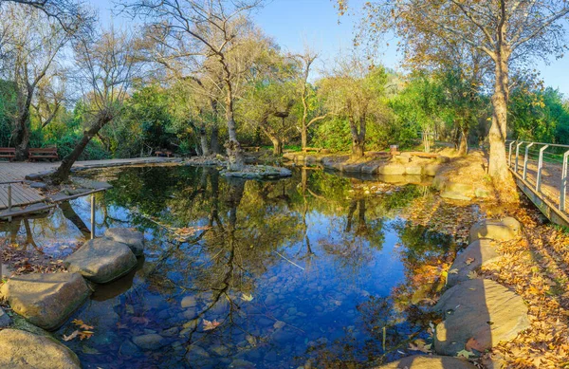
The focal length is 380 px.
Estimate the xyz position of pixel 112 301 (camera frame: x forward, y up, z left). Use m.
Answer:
(5.71, -1.76, 2.60)

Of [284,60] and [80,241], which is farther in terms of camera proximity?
[284,60]

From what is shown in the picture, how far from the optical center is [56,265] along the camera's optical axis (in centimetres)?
650

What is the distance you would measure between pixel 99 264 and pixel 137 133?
24.0m

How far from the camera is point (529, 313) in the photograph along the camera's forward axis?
4.25 meters

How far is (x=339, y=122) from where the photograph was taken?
93.2ft

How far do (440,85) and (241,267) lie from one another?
17.4 metres

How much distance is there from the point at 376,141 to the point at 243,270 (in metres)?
23.3

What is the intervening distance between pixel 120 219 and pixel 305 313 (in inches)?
285

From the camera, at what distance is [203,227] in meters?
9.95

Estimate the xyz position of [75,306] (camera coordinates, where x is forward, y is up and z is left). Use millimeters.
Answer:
(5344, -1730, 2957)

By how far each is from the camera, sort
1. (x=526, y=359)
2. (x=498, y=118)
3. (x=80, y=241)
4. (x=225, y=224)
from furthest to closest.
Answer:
1. (x=498, y=118)
2. (x=225, y=224)
3. (x=80, y=241)
4. (x=526, y=359)

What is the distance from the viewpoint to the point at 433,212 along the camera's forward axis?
11.4 meters

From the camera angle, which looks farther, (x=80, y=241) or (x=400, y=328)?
(x=80, y=241)

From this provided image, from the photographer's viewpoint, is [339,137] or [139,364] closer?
[139,364]

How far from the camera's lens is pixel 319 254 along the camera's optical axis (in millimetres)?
7953

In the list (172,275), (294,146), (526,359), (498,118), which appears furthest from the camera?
(294,146)

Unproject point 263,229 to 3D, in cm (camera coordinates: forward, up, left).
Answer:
(990, -117, 56)

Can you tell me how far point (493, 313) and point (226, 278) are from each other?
4.07 metres

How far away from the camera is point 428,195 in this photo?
1427 cm

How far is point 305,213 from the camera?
1185cm

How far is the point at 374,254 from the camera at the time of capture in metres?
7.98

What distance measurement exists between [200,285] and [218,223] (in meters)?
4.20
